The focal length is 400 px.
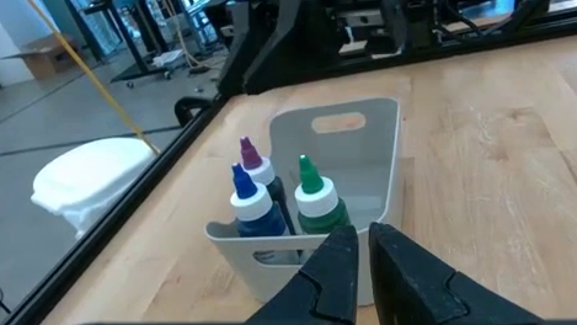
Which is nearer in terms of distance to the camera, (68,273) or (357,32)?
(357,32)

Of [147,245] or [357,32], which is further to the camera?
[147,245]

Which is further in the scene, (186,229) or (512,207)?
(186,229)

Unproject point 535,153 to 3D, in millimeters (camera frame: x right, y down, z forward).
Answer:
(253, -9, 386)

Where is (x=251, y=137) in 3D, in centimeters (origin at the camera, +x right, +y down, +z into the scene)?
(-5.6, -3.9, 63.2)

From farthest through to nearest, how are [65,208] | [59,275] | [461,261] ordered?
[65,208] → [59,275] → [461,261]

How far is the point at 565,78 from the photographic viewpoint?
1.611 ft

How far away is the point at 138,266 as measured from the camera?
437 mm

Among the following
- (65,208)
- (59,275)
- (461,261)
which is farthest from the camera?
(65,208)

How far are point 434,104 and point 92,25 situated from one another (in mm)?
4902

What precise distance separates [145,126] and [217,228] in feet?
9.928

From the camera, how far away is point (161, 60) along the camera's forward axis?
424.7 cm

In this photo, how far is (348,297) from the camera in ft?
0.216

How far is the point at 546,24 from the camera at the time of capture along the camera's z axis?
2.021ft

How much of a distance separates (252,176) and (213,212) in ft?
0.612

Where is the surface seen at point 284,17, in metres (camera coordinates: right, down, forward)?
(-0.002, -0.100, 0.277)

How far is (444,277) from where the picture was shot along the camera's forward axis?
2.77 inches

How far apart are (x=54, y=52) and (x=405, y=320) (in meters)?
6.109

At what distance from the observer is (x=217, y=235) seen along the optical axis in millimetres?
303

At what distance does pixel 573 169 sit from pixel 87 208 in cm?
127.0

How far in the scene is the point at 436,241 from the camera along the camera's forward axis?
13.11 inches

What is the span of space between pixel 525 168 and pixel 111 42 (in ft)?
16.646

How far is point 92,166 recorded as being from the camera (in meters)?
1.379
